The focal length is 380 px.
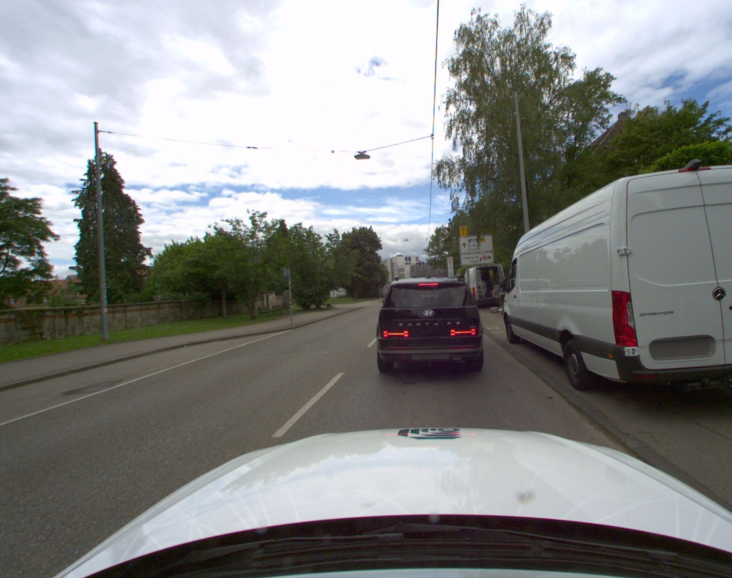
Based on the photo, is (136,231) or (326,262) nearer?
(326,262)

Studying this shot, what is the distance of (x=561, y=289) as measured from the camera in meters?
5.18

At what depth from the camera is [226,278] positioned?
23562 mm

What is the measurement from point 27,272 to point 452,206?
49813mm

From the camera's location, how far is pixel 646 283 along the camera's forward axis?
3.52 m

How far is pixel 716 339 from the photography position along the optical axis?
3359mm

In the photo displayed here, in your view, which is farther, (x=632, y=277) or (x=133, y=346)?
(x=133, y=346)

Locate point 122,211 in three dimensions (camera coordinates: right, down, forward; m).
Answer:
(-27.92, -9.06, 49.57)

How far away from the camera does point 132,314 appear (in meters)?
22.4

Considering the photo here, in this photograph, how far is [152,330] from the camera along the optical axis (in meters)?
20.2

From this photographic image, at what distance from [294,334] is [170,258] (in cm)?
2002

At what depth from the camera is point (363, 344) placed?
10466mm

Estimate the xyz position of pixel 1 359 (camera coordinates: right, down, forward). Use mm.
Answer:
(-10200, 1986, 12666)

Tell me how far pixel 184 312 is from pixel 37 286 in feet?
114

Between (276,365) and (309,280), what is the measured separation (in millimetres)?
25358

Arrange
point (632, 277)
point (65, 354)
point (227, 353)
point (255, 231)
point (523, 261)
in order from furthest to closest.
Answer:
point (255, 231), point (65, 354), point (227, 353), point (523, 261), point (632, 277)

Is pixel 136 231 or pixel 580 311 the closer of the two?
pixel 580 311

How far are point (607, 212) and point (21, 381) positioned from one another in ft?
38.6

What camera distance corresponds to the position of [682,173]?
353 cm

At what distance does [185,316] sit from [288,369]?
22.1 metres

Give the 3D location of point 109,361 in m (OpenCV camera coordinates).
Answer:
(-6.84, 1.93, 11.64)

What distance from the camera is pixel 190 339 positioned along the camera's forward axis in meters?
16.0

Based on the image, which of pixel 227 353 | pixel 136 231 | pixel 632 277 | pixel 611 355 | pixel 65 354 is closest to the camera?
pixel 632 277
